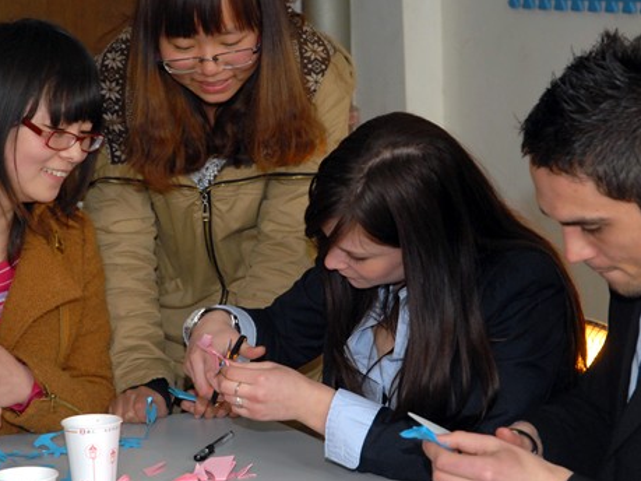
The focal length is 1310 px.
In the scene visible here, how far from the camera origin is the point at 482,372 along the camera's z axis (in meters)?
2.24

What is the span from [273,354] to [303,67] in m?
0.64

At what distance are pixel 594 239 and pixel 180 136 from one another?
1135 millimetres

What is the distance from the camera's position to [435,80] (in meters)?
4.78

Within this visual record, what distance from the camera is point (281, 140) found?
9.14 feet

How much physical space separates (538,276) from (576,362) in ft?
0.65

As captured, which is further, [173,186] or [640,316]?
[173,186]

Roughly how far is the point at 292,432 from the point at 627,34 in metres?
1.85

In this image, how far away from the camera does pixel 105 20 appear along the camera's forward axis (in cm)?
481

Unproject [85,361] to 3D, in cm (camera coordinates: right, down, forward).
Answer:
(-48, 24, 265)

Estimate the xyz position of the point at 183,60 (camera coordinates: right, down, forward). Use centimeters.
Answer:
(-28, -37, 266)

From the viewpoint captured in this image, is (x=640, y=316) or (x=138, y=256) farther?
(x=138, y=256)

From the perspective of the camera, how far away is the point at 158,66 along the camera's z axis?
8.99 ft

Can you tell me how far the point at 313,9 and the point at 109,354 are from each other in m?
2.45

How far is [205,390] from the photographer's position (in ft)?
8.06

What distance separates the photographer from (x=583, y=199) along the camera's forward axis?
6.19 feet

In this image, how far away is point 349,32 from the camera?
16.2 feet

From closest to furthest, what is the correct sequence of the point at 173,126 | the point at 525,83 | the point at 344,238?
1. the point at 344,238
2. the point at 173,126
3. the point at 525,83

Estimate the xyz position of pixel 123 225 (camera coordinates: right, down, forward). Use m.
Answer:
(-0.43, -0.03, 2.83)

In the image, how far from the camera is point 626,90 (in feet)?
6.09

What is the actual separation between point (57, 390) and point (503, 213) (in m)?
0.90

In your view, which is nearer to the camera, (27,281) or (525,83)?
(27,281)

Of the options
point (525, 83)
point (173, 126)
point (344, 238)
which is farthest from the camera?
point (525, 83)
